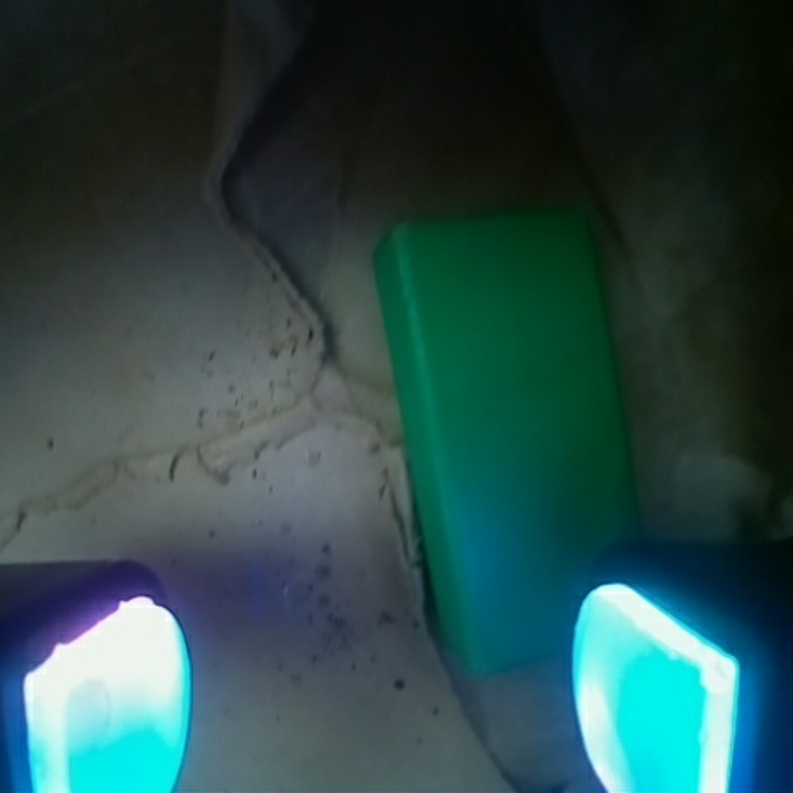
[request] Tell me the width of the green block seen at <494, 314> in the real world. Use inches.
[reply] 1.2 inches
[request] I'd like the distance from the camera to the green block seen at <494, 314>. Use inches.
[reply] 2.9 inches
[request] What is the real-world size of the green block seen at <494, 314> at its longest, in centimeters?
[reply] 6.1 centimeters
